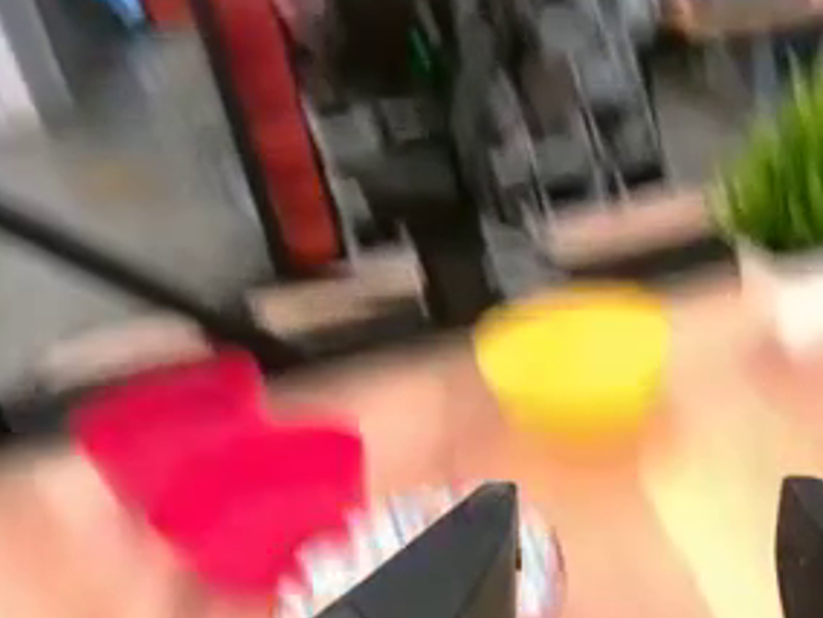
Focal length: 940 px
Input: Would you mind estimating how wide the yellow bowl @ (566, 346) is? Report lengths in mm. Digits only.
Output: 112
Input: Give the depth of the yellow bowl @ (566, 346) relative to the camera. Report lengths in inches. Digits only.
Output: 23.4
